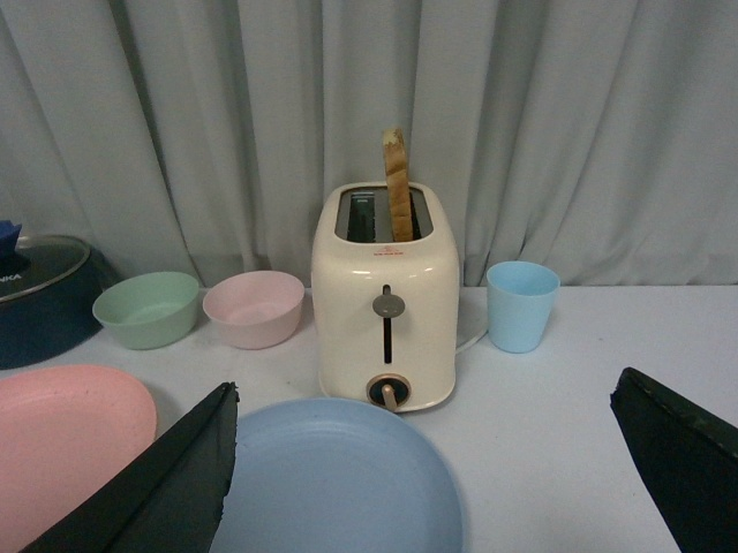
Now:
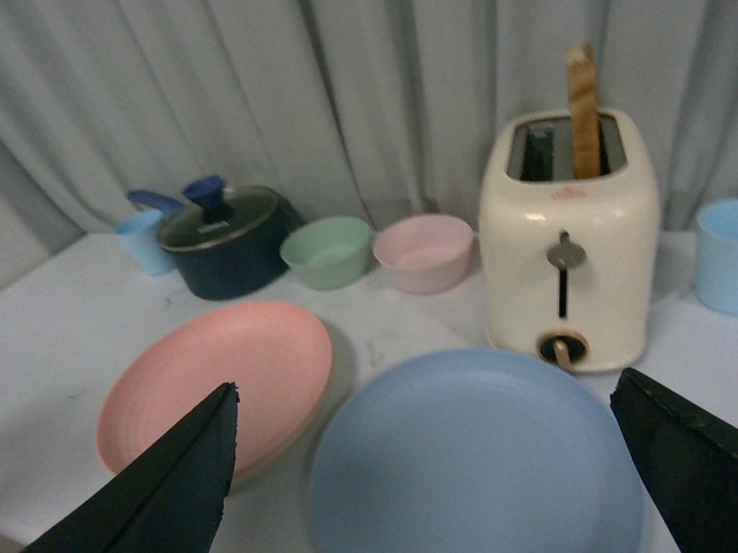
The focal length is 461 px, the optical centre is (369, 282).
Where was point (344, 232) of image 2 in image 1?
[169, 287]
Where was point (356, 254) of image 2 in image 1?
[184, 310]
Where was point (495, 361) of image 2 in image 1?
[329, 410]
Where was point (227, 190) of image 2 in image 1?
[22, 239]
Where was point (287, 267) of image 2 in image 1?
[100, 326]
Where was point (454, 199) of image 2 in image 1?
[286, 256]
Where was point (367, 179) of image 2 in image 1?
[195, 233]
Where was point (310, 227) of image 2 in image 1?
[129, 282]
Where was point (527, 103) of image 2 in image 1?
[350, 172]
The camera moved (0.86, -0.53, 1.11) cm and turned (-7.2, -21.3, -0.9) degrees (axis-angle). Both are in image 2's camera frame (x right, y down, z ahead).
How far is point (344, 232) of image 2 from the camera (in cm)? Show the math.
Match in image 1: (169, 287)
Lens distortion: small
Without the rotation = (169, 287) rotated by (7.2, 21.3, 0.9) degrees = (352, 229)
Parallax in x = 352 - 344 = 8 px, too small to triangulate
Depth by eye ~ 62.8 cm
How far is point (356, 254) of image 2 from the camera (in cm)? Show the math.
Match in image 1: (184, 310)
Lens distortion: small
Without the rotation = (184, 310) rotated by (7.2, 21.3, 0.9) degrees = (365, 250)
Parallax in x = 365 - 356 = 9 px, too small to triangulate
Depth by eye ~ 55.3 cm
